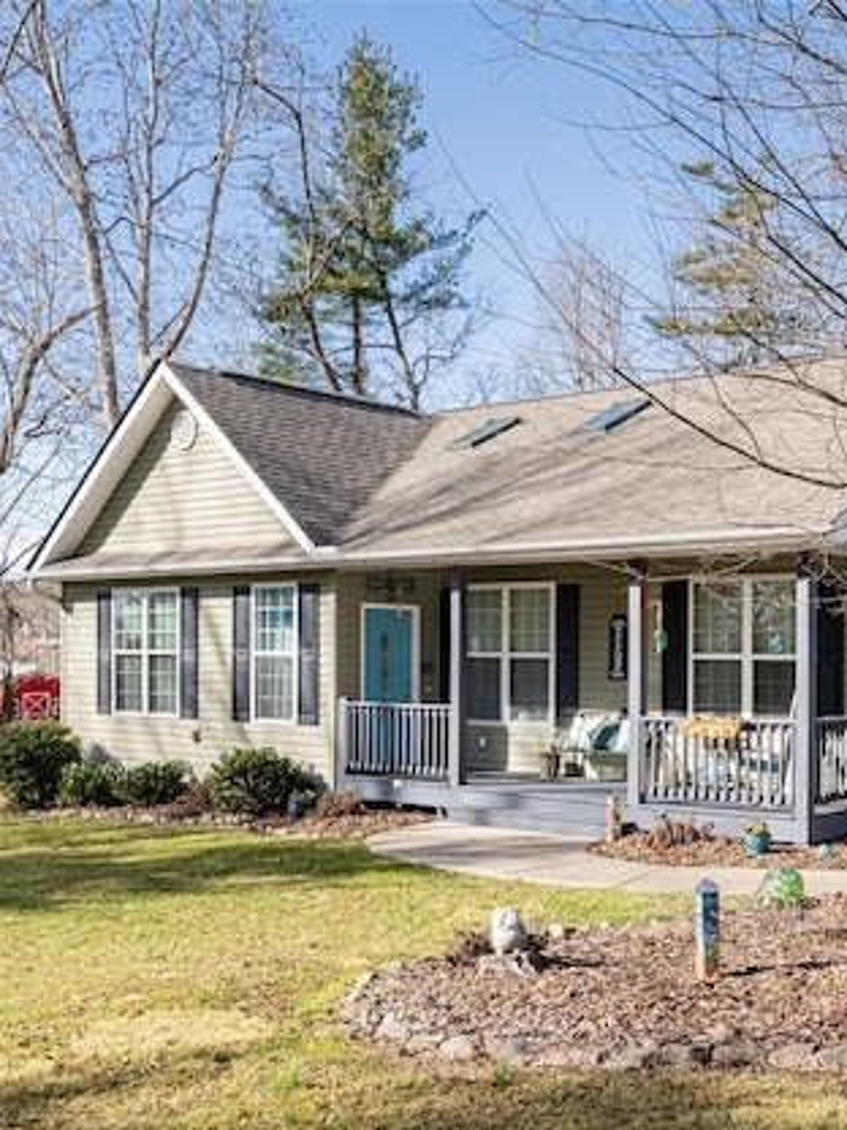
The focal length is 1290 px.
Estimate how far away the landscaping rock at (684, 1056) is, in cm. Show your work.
Opposite edges: (658, 1055), (711, 1055)
Physical size ≈ 22.7 cm
Size in the image = 711 − 658 = 53 px
Depth = focal length × physical size / size in the image = 1290 × 22.7 / 53 = 552.5 cm
